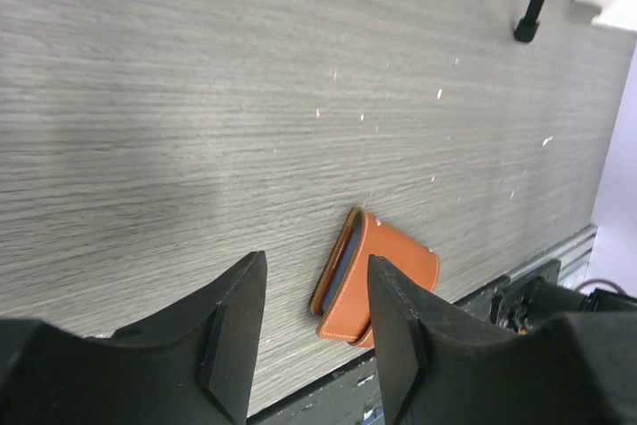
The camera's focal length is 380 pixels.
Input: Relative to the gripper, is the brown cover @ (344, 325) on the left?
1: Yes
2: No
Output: 2
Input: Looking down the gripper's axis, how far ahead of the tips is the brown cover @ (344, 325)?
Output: 0.7in.
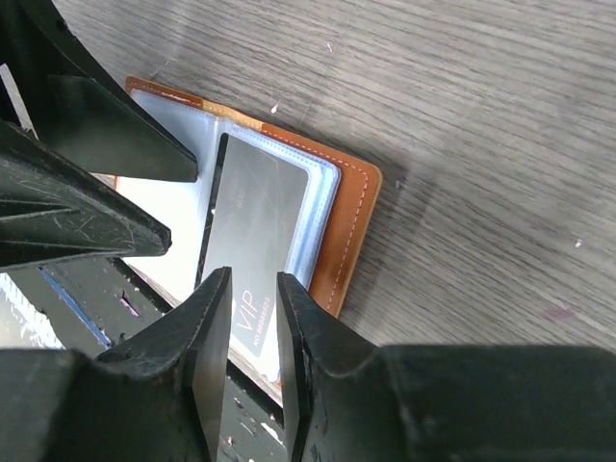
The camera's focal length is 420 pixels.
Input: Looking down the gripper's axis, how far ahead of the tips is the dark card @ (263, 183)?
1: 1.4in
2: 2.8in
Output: 1
